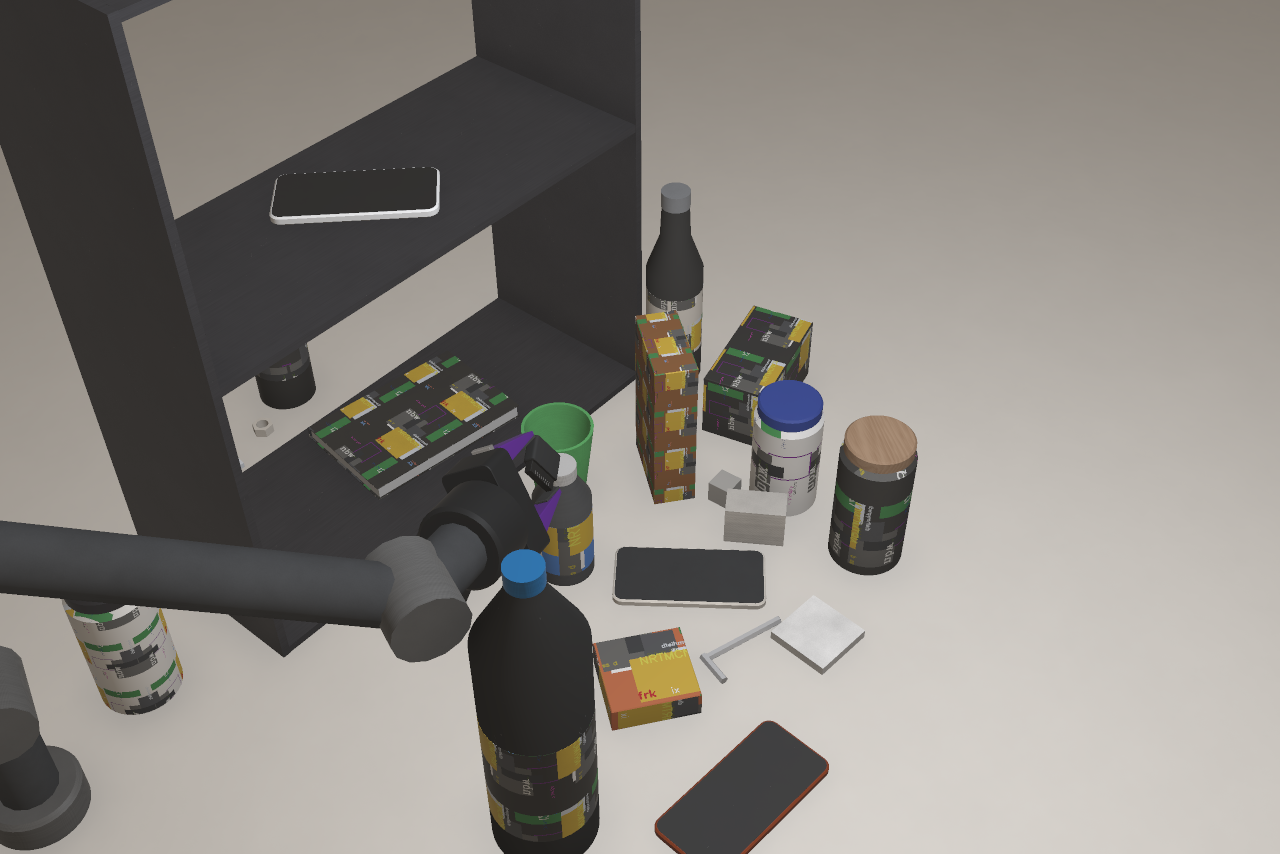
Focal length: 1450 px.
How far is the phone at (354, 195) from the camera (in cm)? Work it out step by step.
Real size ≈ 14.5 cm
Edges: (272, 200), (439, 191)
Size in pixels = √((439 - 272)² + (200 - 191)²) = 167 px
Distance from the camera = focal length · real size / size in pixels = 1450 · 14.5 / 167 = 125.9 cm
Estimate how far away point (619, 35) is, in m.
1.320
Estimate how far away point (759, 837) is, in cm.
116.2
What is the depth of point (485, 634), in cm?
99.9
